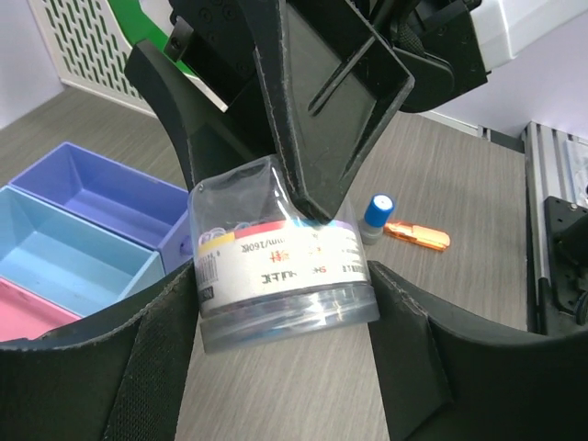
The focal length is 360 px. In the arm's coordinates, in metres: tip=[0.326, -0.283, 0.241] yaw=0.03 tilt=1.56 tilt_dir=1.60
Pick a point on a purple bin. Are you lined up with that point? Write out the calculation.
Purple bin: at (135, 206)
Where the gripper would land if it went straight down: (286, 266)
Error right in the picture ≈ -0.157 m
Error up in the picture ≈ 0.199 m
Picture right, in the arm's axes = (cos(yaw), sin(yaw)) = (cos(0.03), sin(0.03)) = (1.000, 0.030)
Picture up, in the arm's axes = (-sin(yaw), cos(yaw)) = (-0.030, 1.000)
Move = error right · picture right + error up · picture up = -0.157 · (1.000, 0.030) + 0.199 · (-0.030, 1.000) = (-0.163, 0.194) m
Target = tip + move = (0.326, -0.283) + (-0.163, 0.194) = (0.163, -0.089) m
Length of the move = √((-0.163)² + 0.194²) = 0.253 m
Lined up (within 0.02 m)? 0.253 ≥ 0.02, so no
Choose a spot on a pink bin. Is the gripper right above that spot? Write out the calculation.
Pink bin: at (28, 316)
Where the gripper would land if it went straight down: (286, 266)
Error right in the picture ≈ -0.221 m
Error up in the picture ≈ 0.064 m, ignoring height (the point only appears below the landing spot because of the viewpoint)
Picture right, in the arm's axes = (cos(yaw), sin(yaw)) = (cos(0.03), sin(0.03)) = (1.000, 0.030)
Picture up, in the arm's axes = (-sin(yaw), cos(yaw)) = (-0.030, 1.000)
Move = error right · picture right + error up · picture up = -0.221 · (1.000, 0.030) + 0.064 · (-0.030, 1.000) = (-0.223, 0.057) m
Target = tip + move = (0.326, -0.283) + (-0.223, 0.057) = (0.103, -0.226) m
Length of the move = √((-0.223)² + 0.057²) = 0.230 m
Lined up (within 0.02 m)? 0.230 ≥ 0.02, so no
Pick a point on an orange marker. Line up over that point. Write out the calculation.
Orange marker: at (429, 238)
Where the gripper would land if it went straight down: (286, 266)
Error right in the picture ≈ 0.199 m
Error up in the picture ≈ 0.190 m
Picture right, in the arm's axes = (cos(yaw), sin(yaw)) = (cos(0.03), sin(0.03)) = (1.000, 0.030)
Picture up, in the arm's axes = (-sin(yaw), cos(yaw)) = (-0.030, 1.000)
Move = error right · picture right + error up · picture up = 0.199 · (1.000, 0.030) + 0.190 · (-0.030, 1.000) = (0.193, 0.196) m
Target = tip + move = (0.326, -0.283) + (0.193, 0.196) = (0.519, -0.087) m
Length of the move = √(0.193² + 0.196²) = 0.275 m
Lined up to begin with (within 0.02 m)? 0.275 ≥ 0.02, so no
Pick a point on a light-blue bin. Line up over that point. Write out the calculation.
Light-blue bin: at (62, 257)
Where the gripper would land if it went straight down: (286, 266)
Error right in the picture ≈ -0.214 m
Error up in the picture ≈ 0.127 m
Picture right, in the arm's axes = (cos(yaw), sin(yaw)) = (cos(0.03), sin(0.03)) = (1.000, 0.030)
Picture up, in the arm's axes = (-sin(yaw), cos(yaw)) = (-0.030, 1.000)
Move = error right · picture right + error up · picture up = -0.214 · (1.000, 0.030) + 0.127 · (-0.030, 1.000) = (-0.218, 0.121) m
Target = tip + move = (0.326, -0.283) + (-0.218, 0.121) = (0.108, -0.162) m
Length of the move = √((-0.218)² + 0.121²) = 0.249 m
Lined up to begin with (within 0.02 m)? 0.249 ≥ 0.02, so no
